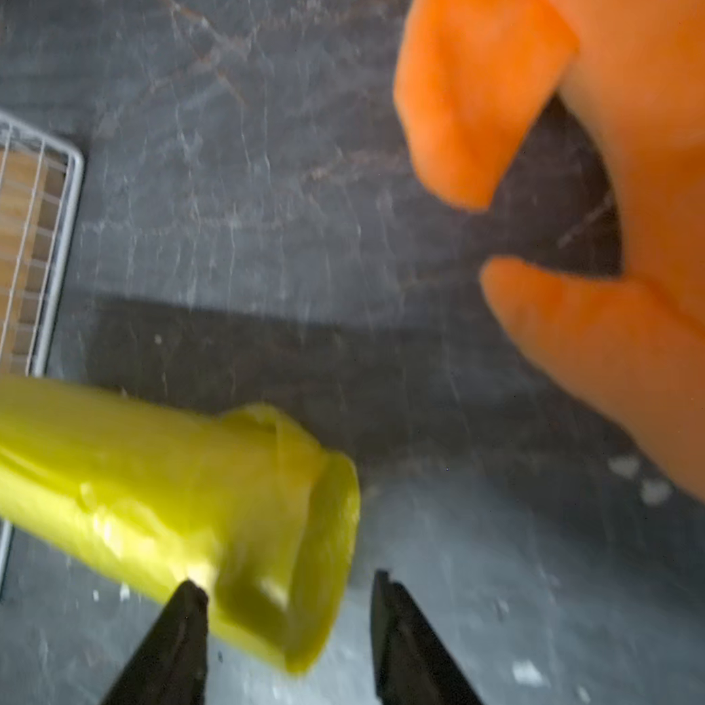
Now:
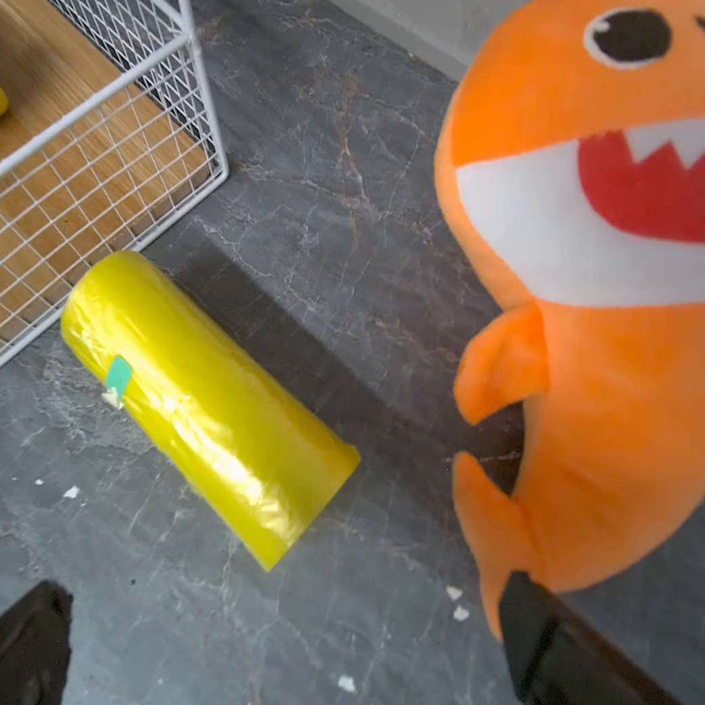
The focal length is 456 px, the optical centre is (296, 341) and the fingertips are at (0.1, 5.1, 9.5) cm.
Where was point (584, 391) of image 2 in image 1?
out of view
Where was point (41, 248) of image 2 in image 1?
out of view
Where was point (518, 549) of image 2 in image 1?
[667, 355]
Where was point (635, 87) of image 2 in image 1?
out of view
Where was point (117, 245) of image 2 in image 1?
[30, 318]
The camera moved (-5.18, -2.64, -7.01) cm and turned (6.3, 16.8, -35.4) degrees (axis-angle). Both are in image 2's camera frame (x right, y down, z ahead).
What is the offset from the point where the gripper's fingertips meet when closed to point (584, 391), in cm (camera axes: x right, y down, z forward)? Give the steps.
Same point in image 1: out of view, so can't triangulate
Depth by eye ≈ 15.7 cm
Right of the camera = (x - centre x) × depth / focal length = (584 - 296) × 15.7 / 456 = 9.9 cm
Down from the camera = (y - centre y) × depth / focal length = (391 - 341) × 15.7 / 456 = 1.7 cm
Offset = (right, down, depth) - fingertips = (9.9, 1.7, 15.7) - (0.1, 5.1, 9.5) = (9.8, -3.4, 6.2) cm
Between the fingers? no
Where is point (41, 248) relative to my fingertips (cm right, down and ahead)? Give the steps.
Same point in image 1: out of view, so can't triangulate
Depth by eye ≈ 22.9 cm
Right of the camera ≈ -12.8 cm
Down from the camera ≈ -4.4 cm
Offset = (right, down, depth) - fingertips = (-12.8, -4.4, 22.9) - (0.1, 5.1, 9.5) = (-12.9, -9.5, 13.4) cm
Between the fingers? no
